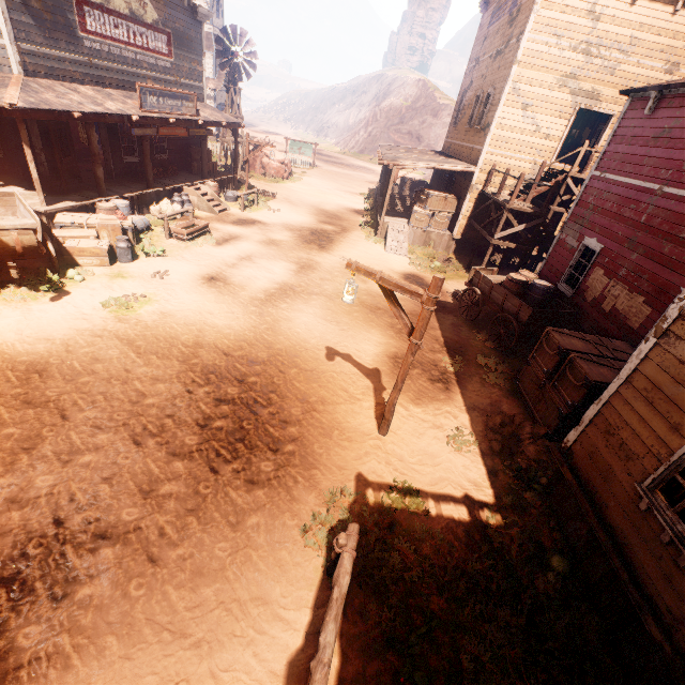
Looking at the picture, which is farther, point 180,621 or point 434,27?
point 434,27

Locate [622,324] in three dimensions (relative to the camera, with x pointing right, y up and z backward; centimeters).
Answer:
(711, 45, -870)

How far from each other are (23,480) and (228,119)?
19104 mm

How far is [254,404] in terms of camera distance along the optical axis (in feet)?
22.6

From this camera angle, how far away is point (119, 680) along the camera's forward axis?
11.3ft

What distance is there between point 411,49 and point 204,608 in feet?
332

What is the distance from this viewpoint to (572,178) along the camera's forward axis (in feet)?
47.6

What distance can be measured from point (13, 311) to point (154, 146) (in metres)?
12.2

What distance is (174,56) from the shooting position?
16.1 meters

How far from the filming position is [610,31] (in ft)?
43.7

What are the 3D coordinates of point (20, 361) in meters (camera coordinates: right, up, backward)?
(-6.30, -0.37, -6.71)

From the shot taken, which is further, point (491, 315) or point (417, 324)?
point (491, 315)

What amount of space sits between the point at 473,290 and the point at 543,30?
36.9ft

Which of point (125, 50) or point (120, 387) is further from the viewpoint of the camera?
point (125, 50)

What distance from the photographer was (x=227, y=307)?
9.76 meters

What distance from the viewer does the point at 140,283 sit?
10008 mm

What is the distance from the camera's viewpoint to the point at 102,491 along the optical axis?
16.2ft

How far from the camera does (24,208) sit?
9258 mm

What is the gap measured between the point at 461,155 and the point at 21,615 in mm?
22763

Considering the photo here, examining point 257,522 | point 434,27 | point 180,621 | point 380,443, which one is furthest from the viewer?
point 434,27

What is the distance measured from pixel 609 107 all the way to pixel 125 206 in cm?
2011

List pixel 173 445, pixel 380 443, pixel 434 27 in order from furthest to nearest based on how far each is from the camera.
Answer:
pixel 434 27 → pixel 380 443 → pixel 173 445

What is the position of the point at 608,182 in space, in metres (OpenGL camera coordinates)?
(7.89, 4.74, -10.16)
